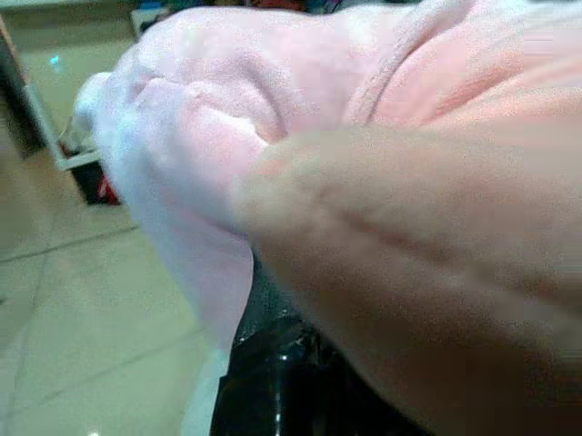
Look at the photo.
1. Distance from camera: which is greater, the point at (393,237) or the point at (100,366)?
Looking at the point at (393,237) and the point at (100,366), the one further back is the point at (100,366).
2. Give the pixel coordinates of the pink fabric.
(218,135)
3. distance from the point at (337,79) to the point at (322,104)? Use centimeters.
The point at (337,79) and the point at (322,104) are 0.8 cm apart.
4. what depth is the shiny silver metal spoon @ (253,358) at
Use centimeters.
I can't find the shiny silver metal spoon in this picture.
